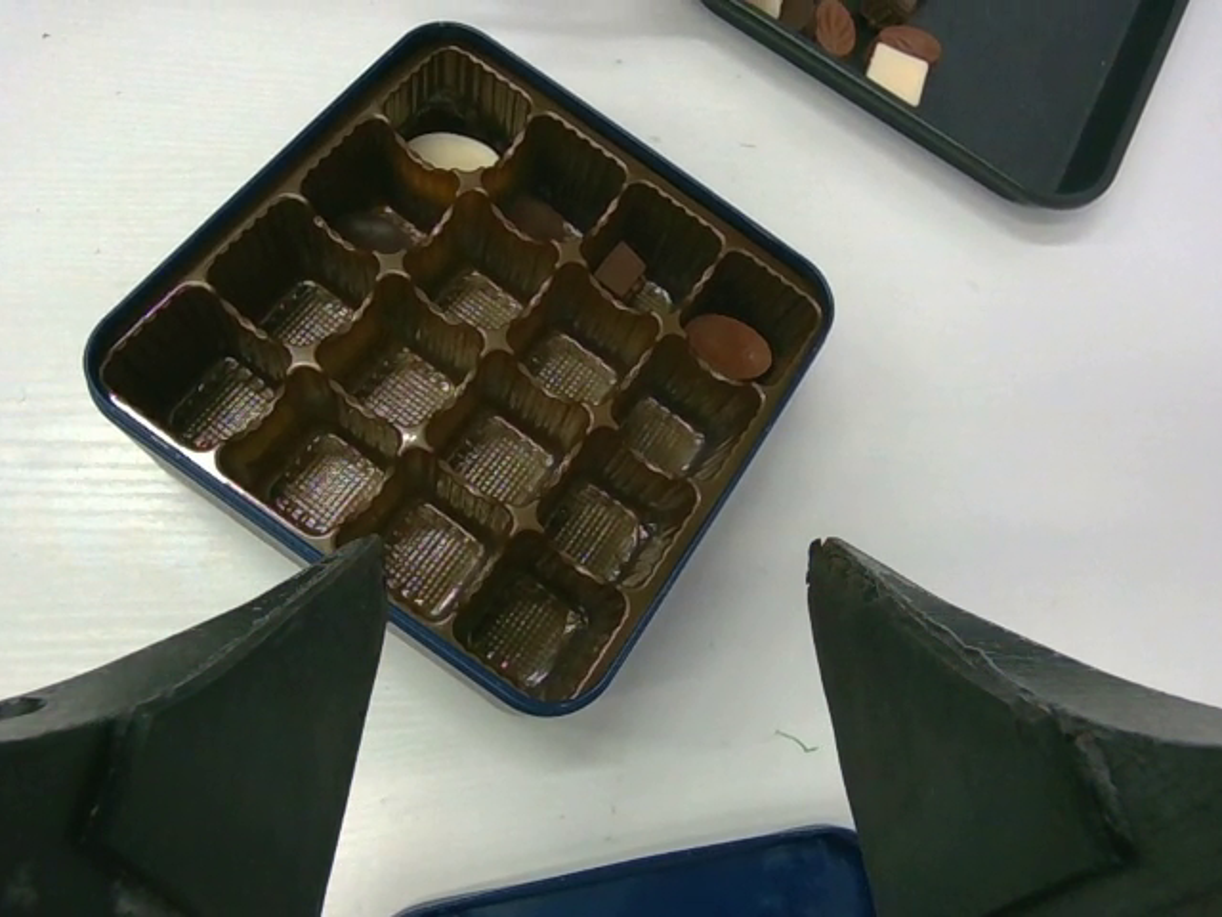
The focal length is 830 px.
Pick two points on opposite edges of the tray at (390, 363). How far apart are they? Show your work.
Real span ~ 18.2 cm
Edge pixels: (240, 191), (710, 518)
Apparent span = sqrt((710 - 240)**2 + (518 - 191)**2) = 573 px
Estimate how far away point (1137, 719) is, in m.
0.07
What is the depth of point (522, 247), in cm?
29.3
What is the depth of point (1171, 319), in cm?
39.8
